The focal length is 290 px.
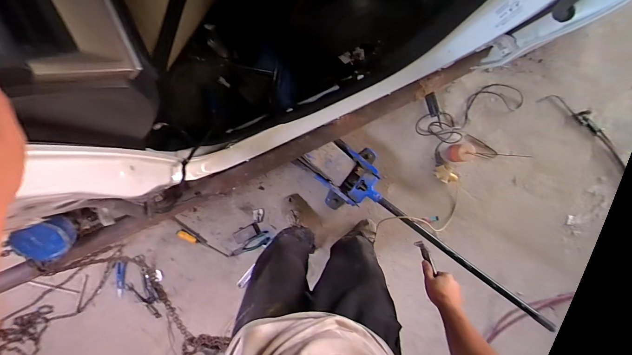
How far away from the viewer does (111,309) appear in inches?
53.94

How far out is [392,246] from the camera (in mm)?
1490

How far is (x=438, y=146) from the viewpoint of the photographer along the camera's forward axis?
1.320 meters

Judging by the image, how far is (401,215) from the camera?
47.09 inches

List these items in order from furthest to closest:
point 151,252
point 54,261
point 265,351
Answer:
point 151,252 > point 54,261 > point 265,351

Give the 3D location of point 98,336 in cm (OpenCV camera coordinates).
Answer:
(-104.9, 76.7, 138.4)

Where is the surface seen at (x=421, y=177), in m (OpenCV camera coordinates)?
(0.499, -0.001, 1.363)

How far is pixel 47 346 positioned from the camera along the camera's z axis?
1.356 meters

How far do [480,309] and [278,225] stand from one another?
106.6 cm

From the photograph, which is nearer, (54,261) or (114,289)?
(54,261)

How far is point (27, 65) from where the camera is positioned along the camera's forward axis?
0.294m

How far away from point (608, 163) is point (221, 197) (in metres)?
1.570

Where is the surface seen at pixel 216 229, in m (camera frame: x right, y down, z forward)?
(-0.475, 0.250, 1.376)

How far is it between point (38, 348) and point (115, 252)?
23.63 inches

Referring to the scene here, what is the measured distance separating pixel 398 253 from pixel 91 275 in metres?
1.471

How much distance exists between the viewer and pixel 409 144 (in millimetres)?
1345

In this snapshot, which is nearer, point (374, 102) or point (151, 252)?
point (374, 102)

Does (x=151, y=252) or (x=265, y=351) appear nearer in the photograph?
(x=265, y=351)

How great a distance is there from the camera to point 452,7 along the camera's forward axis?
75.3 centimetres

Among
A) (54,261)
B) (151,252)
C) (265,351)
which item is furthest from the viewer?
(151,252)

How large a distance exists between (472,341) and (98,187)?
74.3cm

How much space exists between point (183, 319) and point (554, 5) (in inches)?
69.36

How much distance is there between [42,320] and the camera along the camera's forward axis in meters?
1.337
